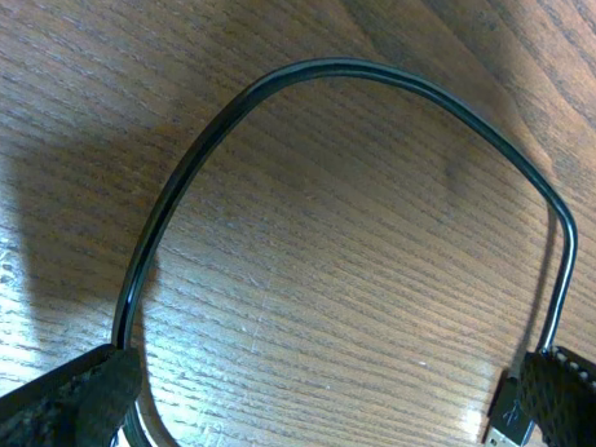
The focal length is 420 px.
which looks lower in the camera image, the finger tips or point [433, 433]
In the camera image, point [433, 433] appears lower than the finger tips.
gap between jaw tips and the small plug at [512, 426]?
The fingertips are 110mm from the small plug at [512, 426].
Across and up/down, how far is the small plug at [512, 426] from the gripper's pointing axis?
The in-plane displacement from the gripper axis to the small plug at [512, 426] amounts to 72mm right and 72mm down.
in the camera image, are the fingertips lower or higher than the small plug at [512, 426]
In the camera image, the fingertips appear higher than the small plug at [512, 426].
